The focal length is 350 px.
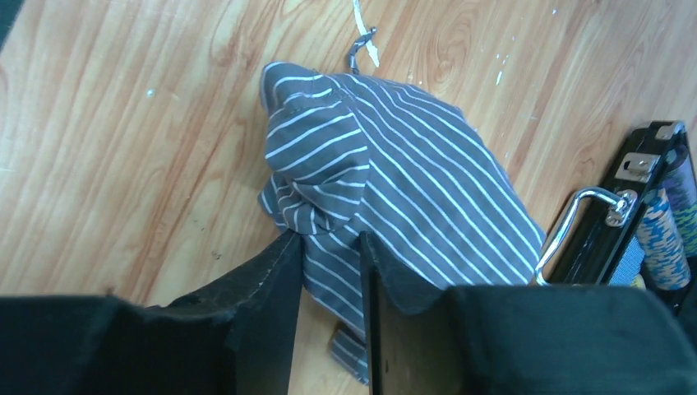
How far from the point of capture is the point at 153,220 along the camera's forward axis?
13.9 centimetres

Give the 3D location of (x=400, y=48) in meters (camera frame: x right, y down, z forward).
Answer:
(0.029, -0.076, 0.184)

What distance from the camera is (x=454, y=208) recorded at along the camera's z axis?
5.58 inches

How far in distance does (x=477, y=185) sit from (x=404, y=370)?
10.2 centimetres

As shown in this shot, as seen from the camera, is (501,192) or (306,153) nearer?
(306,153)

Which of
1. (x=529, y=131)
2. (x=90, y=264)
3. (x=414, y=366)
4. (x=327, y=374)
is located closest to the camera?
(x=414, y=366)

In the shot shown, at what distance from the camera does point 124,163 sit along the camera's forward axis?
0.130 meters

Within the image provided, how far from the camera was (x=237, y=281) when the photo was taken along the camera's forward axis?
0.091m

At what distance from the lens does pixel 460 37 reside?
0.203 meters

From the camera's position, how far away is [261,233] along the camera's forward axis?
16.5 cm

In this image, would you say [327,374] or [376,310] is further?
[327,374]

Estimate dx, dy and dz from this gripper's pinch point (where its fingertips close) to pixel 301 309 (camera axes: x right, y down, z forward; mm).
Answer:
(-17, 42, 36)

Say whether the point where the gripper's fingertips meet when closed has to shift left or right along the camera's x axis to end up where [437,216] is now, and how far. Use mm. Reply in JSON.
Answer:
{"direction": "right", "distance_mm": 43}

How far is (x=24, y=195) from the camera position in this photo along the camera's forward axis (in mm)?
117

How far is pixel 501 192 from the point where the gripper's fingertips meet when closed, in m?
0.076

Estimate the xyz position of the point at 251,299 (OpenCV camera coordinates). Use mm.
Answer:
(-22, 24, 81)

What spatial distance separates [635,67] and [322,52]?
326 mm

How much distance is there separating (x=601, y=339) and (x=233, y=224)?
5.70 inches

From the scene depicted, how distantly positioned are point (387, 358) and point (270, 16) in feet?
0.446

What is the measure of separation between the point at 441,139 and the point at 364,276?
6.4 centimetres

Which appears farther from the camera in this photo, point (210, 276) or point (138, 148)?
point (210, 276)

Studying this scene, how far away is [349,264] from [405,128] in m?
0.058

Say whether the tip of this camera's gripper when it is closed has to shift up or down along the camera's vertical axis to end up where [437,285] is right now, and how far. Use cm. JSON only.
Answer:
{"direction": "down", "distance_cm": 2.0}

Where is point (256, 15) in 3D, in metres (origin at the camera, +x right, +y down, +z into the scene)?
(-0.036, -0.074, 0.143)

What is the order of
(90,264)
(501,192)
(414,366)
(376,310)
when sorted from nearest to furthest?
(414,366)
(376,310)
(90,264)
(501,192)

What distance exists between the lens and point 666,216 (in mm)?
312

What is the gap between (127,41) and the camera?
4.84 inches
